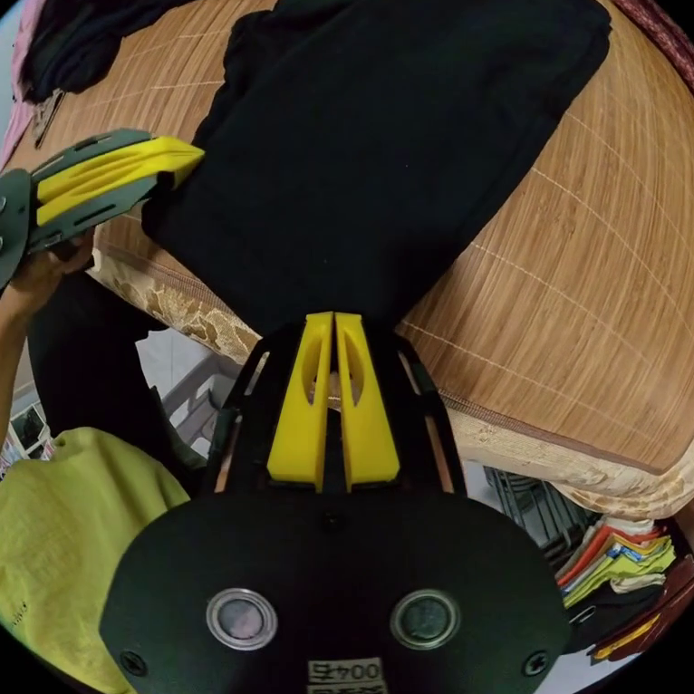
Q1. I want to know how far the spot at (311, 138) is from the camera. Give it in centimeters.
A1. About 13.5 centimeters.

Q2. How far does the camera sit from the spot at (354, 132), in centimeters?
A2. Roughly 13.3 centimeters from the viewpoint.

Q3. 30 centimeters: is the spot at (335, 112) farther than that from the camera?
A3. no

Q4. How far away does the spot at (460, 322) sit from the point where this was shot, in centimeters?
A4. Its depth is about 18.5 centimeters.

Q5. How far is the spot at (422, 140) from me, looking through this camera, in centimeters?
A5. The camera is 12.9 centimeters from the spot at (422, 140).

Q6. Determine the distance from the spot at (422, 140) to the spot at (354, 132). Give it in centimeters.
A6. They're about 4.7 centimeters apart.

